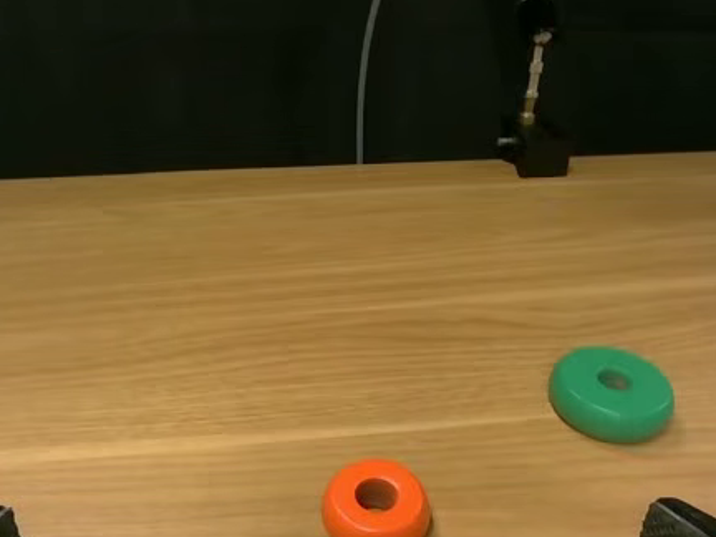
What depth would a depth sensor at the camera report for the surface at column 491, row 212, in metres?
Estimated at 0.534 m.
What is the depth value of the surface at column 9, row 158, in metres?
The camera is 0.659 m from the surface at column 9, row 158.
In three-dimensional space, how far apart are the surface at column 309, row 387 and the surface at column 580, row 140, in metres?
Around 0.551 m, point to point.
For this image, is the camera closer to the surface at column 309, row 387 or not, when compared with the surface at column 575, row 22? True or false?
true
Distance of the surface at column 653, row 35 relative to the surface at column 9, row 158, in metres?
Straight line: 0.692 m.
